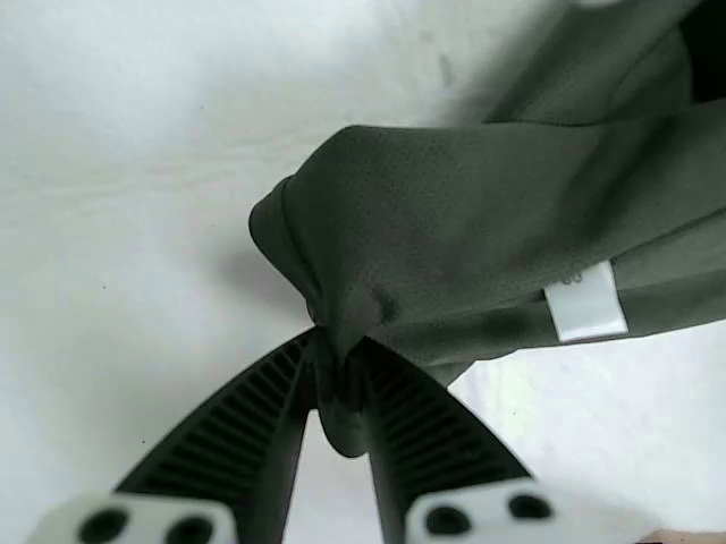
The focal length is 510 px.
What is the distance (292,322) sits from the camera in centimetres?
21.9

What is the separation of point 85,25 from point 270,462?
0.180 meters

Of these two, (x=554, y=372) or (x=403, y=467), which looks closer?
(x=403, y=467)

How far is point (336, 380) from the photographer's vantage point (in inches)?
5.12

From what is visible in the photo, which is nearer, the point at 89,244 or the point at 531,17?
the point at 531,17

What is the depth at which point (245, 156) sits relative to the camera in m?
0.198

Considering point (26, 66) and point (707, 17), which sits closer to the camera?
point (707, 17)

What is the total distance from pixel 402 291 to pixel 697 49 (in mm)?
125

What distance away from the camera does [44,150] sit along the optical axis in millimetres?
205

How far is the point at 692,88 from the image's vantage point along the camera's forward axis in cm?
16.8

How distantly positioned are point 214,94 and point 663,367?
207 mm

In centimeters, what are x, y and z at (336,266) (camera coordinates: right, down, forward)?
(-0.7, -0.1, 13.5)

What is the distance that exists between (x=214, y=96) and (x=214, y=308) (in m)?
0.086

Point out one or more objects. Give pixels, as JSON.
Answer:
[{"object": "shirt", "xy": [454, 226]}, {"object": "white label", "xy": [584, 308]}]

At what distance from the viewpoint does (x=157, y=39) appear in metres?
0.188

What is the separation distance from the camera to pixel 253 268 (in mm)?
212

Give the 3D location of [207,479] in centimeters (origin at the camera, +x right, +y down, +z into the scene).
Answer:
(-2.5, 3.4, 8.3)

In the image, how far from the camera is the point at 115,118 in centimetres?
19.8
